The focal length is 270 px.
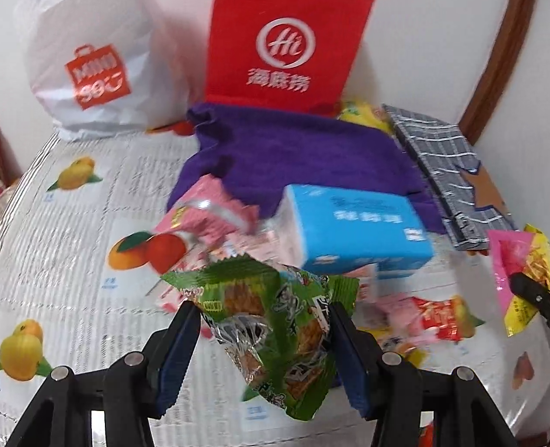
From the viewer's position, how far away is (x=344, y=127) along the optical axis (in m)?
0.445

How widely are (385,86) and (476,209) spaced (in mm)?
334

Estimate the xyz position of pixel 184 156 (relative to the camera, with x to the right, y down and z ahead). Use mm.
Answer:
(-123, -93, 344)

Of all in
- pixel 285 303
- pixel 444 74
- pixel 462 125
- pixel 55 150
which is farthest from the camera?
pixel 462 125

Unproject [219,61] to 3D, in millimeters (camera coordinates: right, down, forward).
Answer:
(-79, -245, 342)

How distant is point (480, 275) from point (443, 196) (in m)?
0.142

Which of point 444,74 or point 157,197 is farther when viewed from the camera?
point 444,74

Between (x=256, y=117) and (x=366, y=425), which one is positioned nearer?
(x=366, y=425)

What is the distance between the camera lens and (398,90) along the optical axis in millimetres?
529

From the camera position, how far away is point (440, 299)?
10.93 inches

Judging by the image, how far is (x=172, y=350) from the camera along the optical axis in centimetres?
7.2

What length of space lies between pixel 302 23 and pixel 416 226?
31.6 cm

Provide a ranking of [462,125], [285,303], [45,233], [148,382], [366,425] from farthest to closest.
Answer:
1. [462,125]
2. [45,233]
3. [366,425]
4. [285,303]
5. [148,382]

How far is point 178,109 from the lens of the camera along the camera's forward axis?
0.379 metres

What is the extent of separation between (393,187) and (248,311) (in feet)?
1.216

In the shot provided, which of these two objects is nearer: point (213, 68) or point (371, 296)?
point (371, 296)

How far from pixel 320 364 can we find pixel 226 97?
404mm

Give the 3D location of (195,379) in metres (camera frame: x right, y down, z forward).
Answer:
(-0.061, 0.120, 0.175)

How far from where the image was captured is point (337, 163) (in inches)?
15.82

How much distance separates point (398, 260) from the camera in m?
0.241

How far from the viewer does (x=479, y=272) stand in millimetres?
328

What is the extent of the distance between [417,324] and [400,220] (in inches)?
4.28

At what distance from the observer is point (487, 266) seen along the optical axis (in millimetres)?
342
